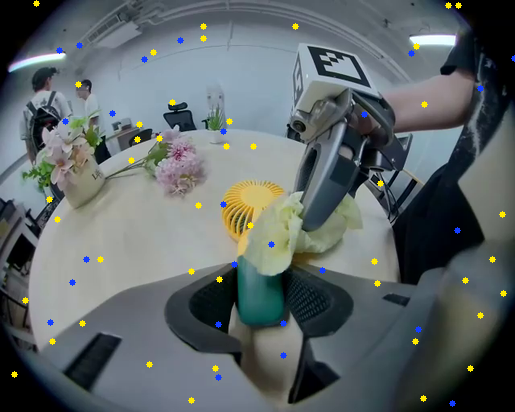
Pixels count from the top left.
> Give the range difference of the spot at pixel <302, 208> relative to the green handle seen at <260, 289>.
0.028 m.
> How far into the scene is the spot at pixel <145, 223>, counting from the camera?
0.136 m.
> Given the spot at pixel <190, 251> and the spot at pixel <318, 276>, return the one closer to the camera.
The spot at pixel <318, 276>.
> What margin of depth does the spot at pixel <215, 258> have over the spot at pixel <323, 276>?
0.053 m.
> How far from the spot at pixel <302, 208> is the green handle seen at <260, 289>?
0.076 m.
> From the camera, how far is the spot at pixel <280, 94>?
1.898 m.
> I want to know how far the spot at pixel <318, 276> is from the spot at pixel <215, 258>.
0.098 m.
